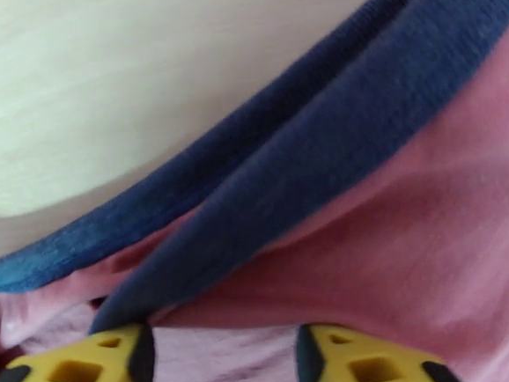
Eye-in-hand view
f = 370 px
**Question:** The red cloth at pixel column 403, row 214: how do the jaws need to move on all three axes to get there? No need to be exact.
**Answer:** 4 cm to the right, 3 cm up, 1 cm forward

